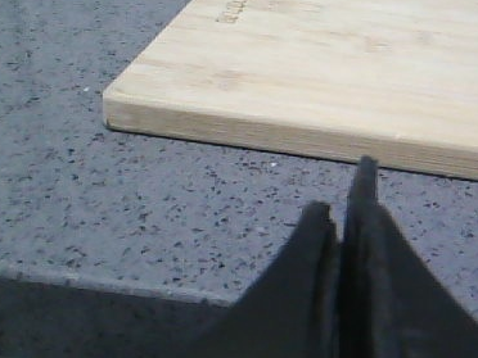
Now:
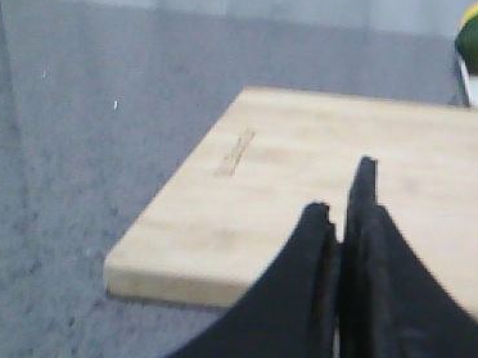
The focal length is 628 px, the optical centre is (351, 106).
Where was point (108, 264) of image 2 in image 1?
[107, 100]
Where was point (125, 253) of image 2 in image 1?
[125, 90]
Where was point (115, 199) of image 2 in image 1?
[113, 42]
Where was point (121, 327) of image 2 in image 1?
[123, 158]
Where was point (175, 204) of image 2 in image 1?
[176, 44]
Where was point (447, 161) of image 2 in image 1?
[463, 16]
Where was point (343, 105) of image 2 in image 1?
out of view
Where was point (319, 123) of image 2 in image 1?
out of view
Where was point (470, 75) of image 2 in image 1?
out of view
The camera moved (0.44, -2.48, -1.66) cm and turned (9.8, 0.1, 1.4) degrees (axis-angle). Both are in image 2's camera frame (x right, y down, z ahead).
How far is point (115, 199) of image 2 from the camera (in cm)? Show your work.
Match in image 1: (113, 42)
Lens distortion: small
Without the rotation = (113, 42) rotated by (-9.8, -0.1, -1.4) degrees = (112, 156)
Parallax in y = 156 - 199 = -43 px
Pixels from centre = 156 - 106 = 50 px
Depth = (focal length * move down - pixels from centre * move ahead) / parallax = (628 * (-2.48) - 50 * (-1.66)) / (-43) = (-1557.44 - (-83)) / (-43) = -1474.44 / (-43) = 34.3 cm
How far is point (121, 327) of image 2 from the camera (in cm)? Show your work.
Match in image 1: (123, 158)
Lens distortion: small
Without the rotation = (123, 158) rotated by (-9.8, -0.1, -1.4) degrees = (118, 275)
Parallax in y = 275 - 327 = -52 px
Pixels from centre = 275 - 106 = 169 px
Depth = (focal length * move down - pixels from centre * move ahead) / parallax = (628 * (-2.48) - 169 * (-1.66)) / (-52) = (-1557.44 - (-280.54)) / (-52) = -1276.9 / (-52) = 24.6 cm
